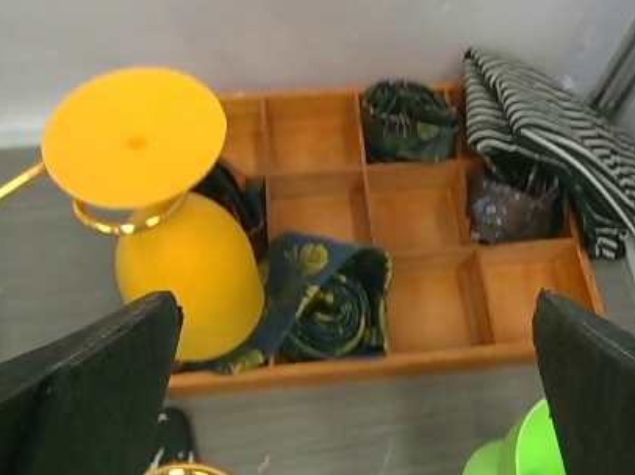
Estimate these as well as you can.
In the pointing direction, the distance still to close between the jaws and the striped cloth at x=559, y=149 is 28.0cm.
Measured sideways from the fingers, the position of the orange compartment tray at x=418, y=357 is 4.3cm to the right.
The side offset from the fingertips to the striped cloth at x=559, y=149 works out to 15.8cm to the right.
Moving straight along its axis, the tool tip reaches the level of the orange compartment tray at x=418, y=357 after 13.8cm.
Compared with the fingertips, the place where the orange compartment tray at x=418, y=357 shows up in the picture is lower.
